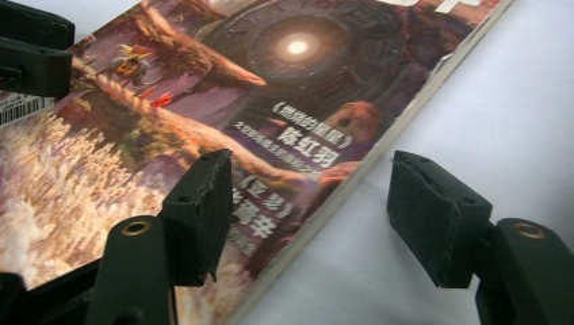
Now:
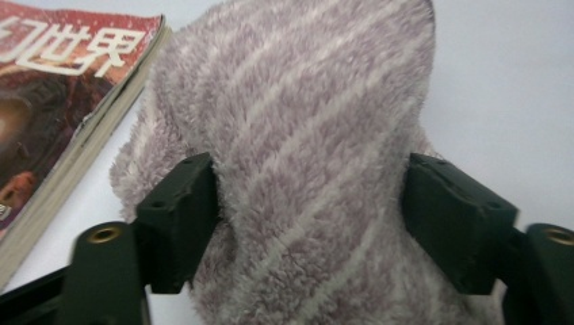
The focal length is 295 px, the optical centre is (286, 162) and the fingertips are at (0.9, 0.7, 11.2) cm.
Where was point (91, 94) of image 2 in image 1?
[438, 30]
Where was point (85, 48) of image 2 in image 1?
out of view
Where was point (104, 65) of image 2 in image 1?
[448, 1]
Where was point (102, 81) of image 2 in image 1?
[450, 19]
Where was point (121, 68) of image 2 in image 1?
[476, 8]
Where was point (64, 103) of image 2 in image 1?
[397, 34]
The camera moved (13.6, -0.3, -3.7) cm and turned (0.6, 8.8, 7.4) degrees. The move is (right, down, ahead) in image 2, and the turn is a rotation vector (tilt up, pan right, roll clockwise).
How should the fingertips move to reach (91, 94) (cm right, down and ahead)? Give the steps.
Same point in image 1: (438, 30)
Lens distortion: small
With the camera's turn undone = (438, 30) rotated by (-0.6, -8.8, -7.4) degrees = (368, 27)
Disparity in x = 368 - 91 = 277 px
Pixels from centre = 368 - 286 = 82 px
Depth = (focal length * move right - pixels from centre * move ahead) / disparity = (295 * 13.6 - 82 * (-3.7)) / 277 = (4012 - (-303.4)) / 277 = 4315.4 / 277 = 15.6 cm
Right of the camera = (x - centre x) * depth / focal length = (91 - 286) * 15.6 / 295 = -10.3 cm
Down from the camera = (y - centre y) * depth / focal length = (94 - 162) * 15.6 / 295 = -3.6 cm
Offset = (right, down, depth) - fingertips = (-10.3, -3.6, 15.6) - (0.9, 0.7, 11.2) = (-11.2, -4.3, 4.4) cm
Between the fingers? no
